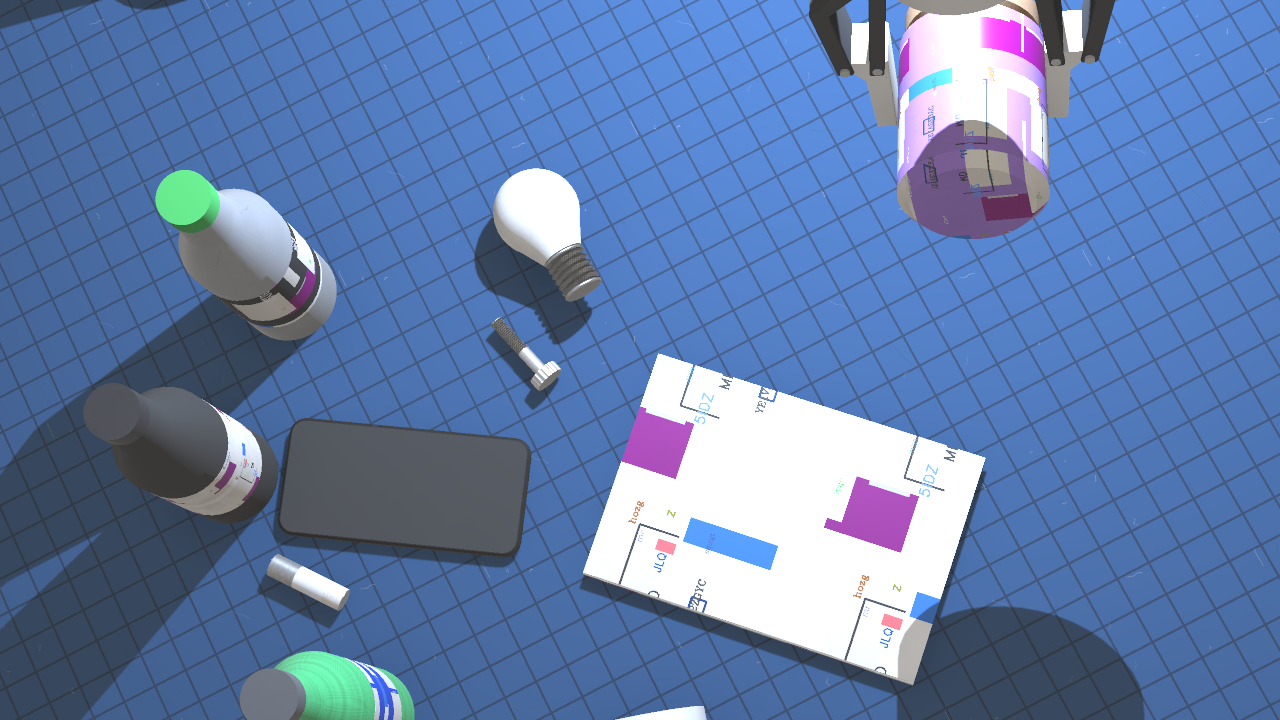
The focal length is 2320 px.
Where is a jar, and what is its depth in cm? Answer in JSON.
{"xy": [973, 120], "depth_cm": 106.1}
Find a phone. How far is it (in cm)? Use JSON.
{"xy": [405, 487], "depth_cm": 140.6}
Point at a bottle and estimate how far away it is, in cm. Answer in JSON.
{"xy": [184, 450], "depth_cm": 126.4}
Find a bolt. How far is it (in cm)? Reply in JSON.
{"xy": [528, 357], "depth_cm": 140.9}
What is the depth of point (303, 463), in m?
1.415
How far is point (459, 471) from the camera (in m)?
1.405
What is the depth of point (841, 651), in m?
1.362
